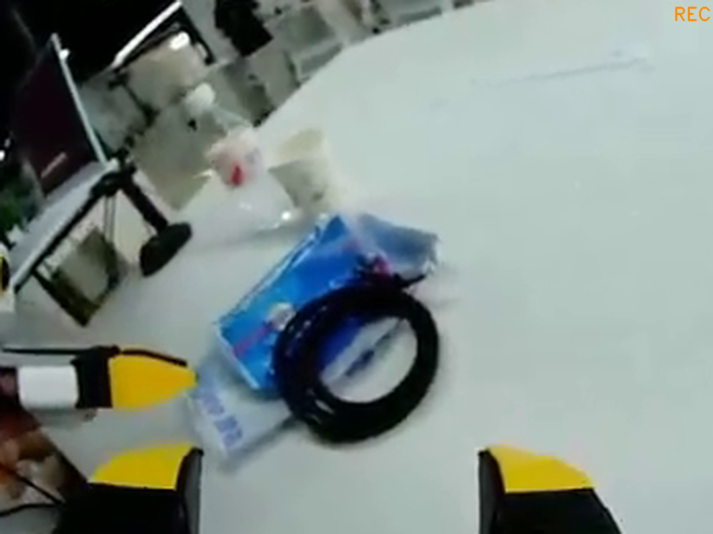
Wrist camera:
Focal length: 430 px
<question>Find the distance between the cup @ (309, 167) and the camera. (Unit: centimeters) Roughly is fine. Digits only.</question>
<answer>39</answer>
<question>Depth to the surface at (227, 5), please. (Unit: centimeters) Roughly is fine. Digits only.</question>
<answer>283</answer>
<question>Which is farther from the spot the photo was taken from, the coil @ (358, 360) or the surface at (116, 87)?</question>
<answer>surface at (116, 87)</answer>
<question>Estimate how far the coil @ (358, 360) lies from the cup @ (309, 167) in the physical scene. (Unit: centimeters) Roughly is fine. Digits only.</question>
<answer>19</answer>
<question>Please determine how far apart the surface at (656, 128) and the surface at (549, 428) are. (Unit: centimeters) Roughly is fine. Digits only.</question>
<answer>28</answer>
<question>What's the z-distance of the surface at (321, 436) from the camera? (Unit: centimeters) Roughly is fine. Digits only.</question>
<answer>25</answer>
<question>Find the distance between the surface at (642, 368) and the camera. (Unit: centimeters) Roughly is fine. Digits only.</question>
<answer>18</answer>
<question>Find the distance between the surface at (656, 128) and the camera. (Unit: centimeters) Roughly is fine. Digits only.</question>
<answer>30</answer>
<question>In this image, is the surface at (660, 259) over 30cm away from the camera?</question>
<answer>Nope.</answer>
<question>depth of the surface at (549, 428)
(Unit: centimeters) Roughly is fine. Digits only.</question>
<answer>19</answer>
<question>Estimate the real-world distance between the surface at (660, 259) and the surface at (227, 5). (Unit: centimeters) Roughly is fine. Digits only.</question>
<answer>351</answer>
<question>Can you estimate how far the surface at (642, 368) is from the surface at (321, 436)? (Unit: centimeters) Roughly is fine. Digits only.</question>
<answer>19</answer>
